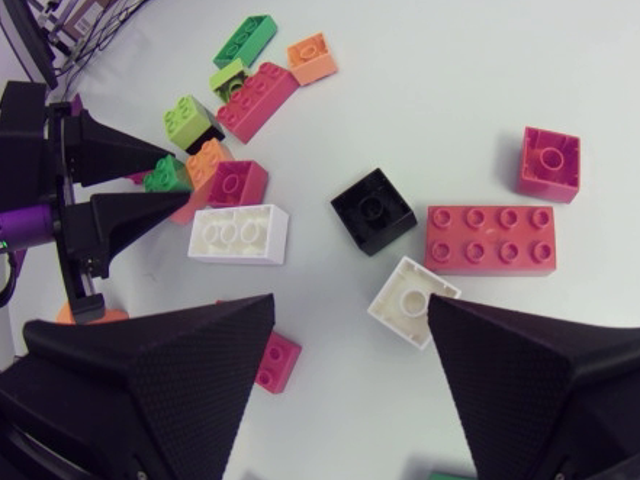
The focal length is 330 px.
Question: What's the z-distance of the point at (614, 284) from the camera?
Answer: 12 centimeters

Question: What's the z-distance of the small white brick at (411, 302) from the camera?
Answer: 14 centimeters

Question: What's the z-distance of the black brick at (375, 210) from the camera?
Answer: 17 centimeters

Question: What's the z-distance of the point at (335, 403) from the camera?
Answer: 16 centimeters

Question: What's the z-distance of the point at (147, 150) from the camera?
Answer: 21 centimeters

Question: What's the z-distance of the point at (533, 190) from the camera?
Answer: 14 centimeters

